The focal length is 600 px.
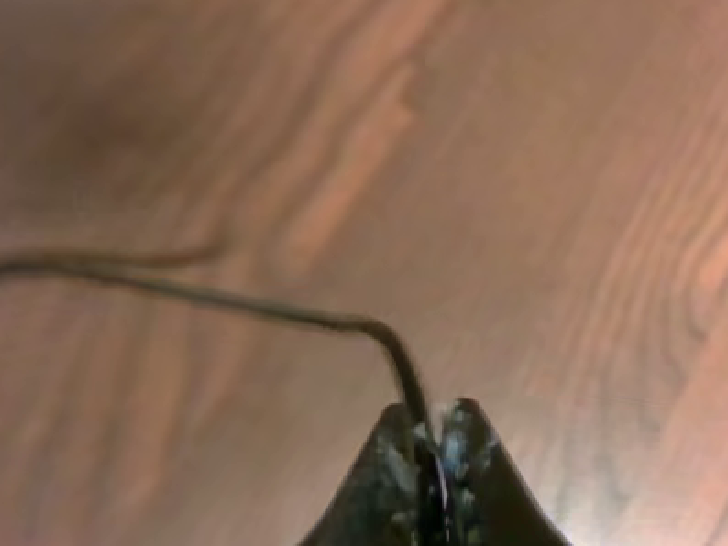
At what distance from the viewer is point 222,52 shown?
27.4cm

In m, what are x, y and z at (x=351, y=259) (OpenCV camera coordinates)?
(-0.005, -0.006, 0.268)

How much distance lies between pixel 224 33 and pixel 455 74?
11.0cm

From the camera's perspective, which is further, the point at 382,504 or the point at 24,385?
the point at 24,385

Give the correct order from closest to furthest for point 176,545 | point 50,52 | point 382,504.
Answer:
point 382,504, point 176,545, point 50,52

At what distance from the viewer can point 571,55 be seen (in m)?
0.295

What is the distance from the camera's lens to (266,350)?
0.258 metres

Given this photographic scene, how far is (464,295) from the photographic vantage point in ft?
0.890

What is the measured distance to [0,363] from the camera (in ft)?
0.807

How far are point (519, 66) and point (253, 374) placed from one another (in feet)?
0.640

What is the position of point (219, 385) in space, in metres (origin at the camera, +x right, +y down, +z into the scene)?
(-0.059, 0.046, 0.254)

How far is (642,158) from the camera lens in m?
0.292

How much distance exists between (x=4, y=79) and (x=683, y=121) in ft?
1.055

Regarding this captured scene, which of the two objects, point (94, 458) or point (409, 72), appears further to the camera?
point (409, 72)

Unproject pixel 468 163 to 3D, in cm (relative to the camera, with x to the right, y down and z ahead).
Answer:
(5.0, -5.2, 28.0)

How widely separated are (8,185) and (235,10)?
0.405 ft

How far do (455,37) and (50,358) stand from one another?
23.0 centimetres

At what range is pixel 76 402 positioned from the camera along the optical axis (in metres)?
0.247

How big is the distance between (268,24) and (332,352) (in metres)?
0.154

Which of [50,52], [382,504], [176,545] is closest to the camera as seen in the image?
[382,504]

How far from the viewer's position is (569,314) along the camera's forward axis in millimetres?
276

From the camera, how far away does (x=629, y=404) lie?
273 mm
